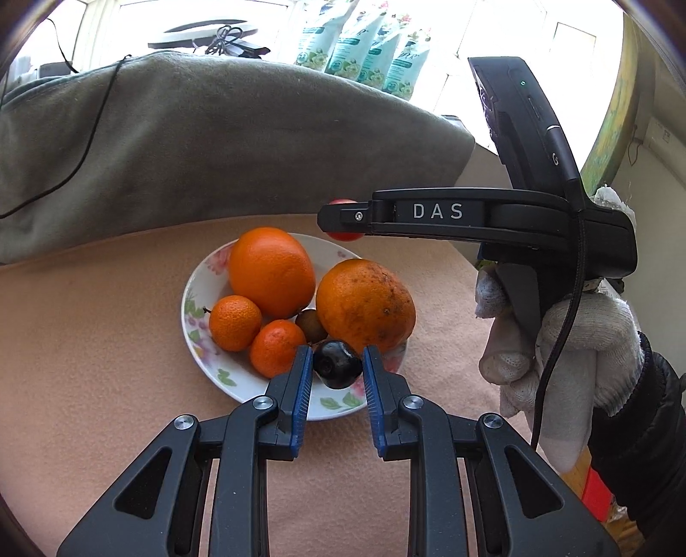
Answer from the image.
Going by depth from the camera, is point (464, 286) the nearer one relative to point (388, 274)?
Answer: nope
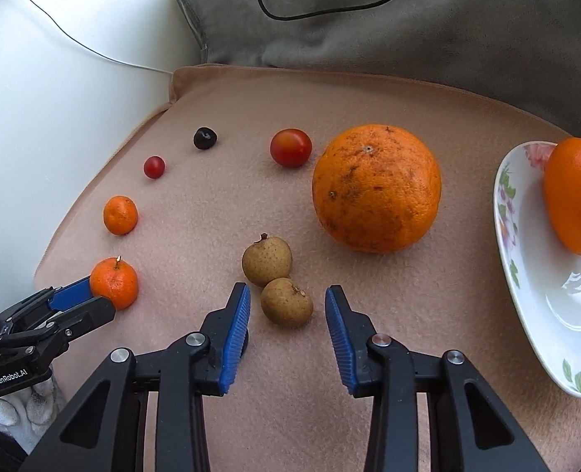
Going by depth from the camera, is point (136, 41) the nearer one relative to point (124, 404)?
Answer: nope
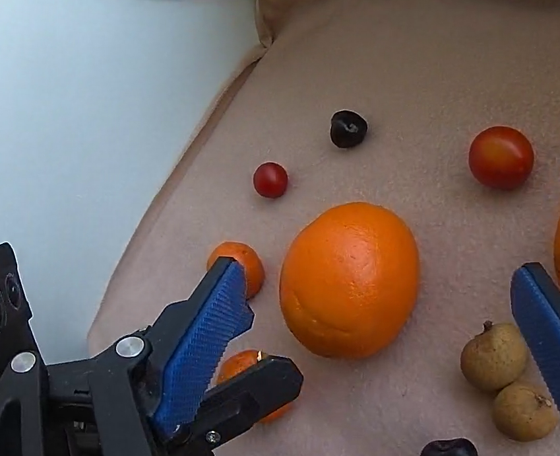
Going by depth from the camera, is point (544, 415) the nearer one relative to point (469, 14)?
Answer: yep
